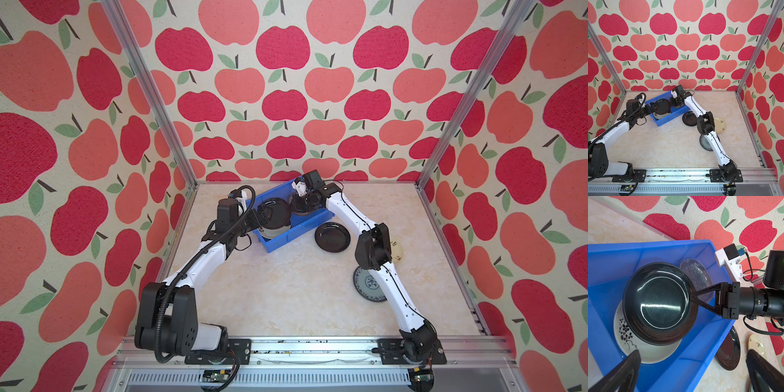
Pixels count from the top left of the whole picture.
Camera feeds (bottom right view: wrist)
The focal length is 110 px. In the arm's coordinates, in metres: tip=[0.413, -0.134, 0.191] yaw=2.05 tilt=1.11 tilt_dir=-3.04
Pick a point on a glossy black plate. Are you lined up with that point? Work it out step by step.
Glossy black plate: pixel (658, 301)
Going straight down, the gripper lands at: (638, 358)
Error right in the picture ≈ 0.003 m
Error up in the picture ≈ 0.094 m
Picture right, in the arm's axes = (cos(yaw), sin(yaw)) = (cos(2.05), sin(2.05)) = (-0.461, 0.887)
Picture up, in the arm's axes = (-sin(yaw), cos(yaw)) = (-0.887, -0.461)
Move = error right × picture right + error up × picture up = 0.003 × (-0.461, 0.887) + 0.094 × (-0.887, -0.461) = (-0.085, -0.041) m
New position = tip + move = (0.413, -0.134) + (-0.085, -0.041) = (0.328, -0.175) m
Distance to move = √((-0.085)² + (-0.041)²) = 0.094 m
Lined up (within 0.02 m)? 0.094 ≥ 0.02, so no
